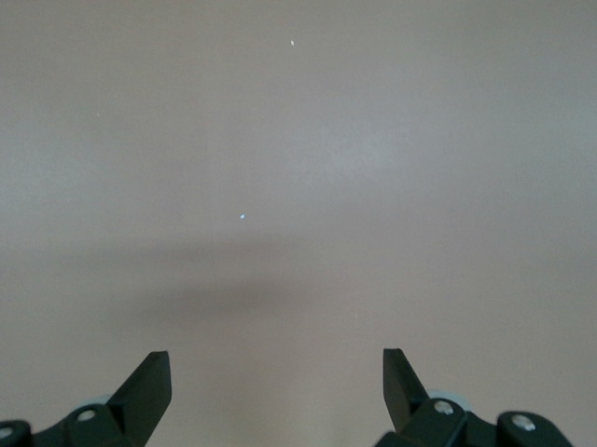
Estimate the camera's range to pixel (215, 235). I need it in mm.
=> 620
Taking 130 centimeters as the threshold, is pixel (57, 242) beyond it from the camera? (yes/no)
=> no
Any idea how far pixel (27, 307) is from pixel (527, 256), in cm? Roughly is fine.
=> 88
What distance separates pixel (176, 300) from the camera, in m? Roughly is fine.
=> 0.63
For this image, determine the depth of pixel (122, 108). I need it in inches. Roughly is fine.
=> 23
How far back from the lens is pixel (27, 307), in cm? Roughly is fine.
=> 62
